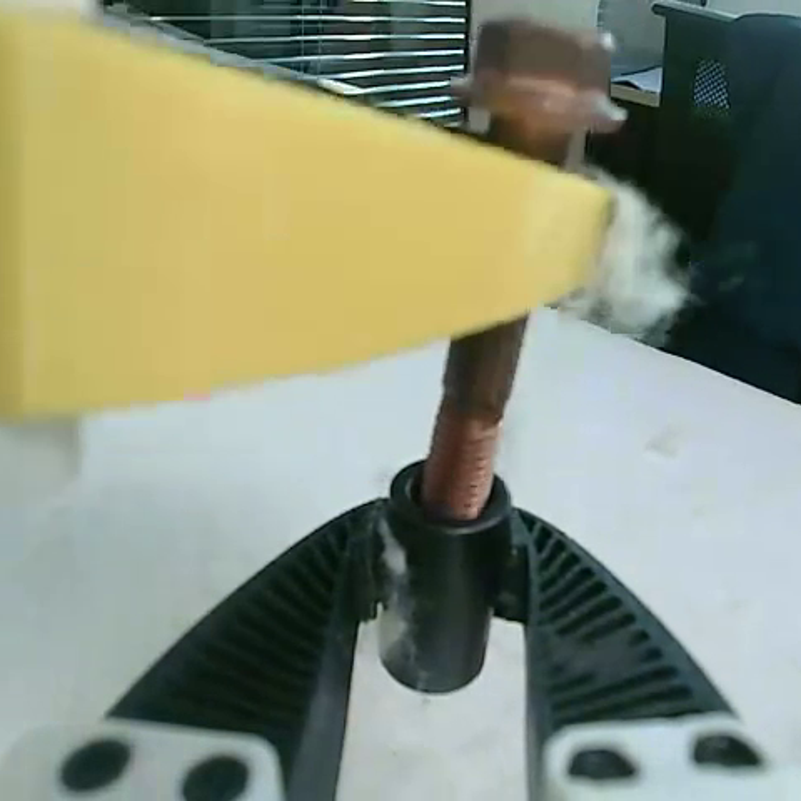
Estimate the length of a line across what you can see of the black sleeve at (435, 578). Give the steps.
True span ≈ 2.1 cm
Endpoints: (376, 567), (501, 592)
Span in pixels = √((501 - 376)² + (592 - 567)²) = 127 px
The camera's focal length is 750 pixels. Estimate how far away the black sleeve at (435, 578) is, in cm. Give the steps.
Distance from the camera = focal length · true span / span in pixels = 750 · 2.1 / 127 = 12.4 cm
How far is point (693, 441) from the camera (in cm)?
38.6
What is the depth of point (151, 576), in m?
0.27
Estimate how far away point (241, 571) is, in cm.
27.6
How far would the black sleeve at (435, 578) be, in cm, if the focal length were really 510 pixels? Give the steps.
Distance from the camera = focal length · true span / span in pixels = 510 · 2.1 / 127 = 8.4 cm
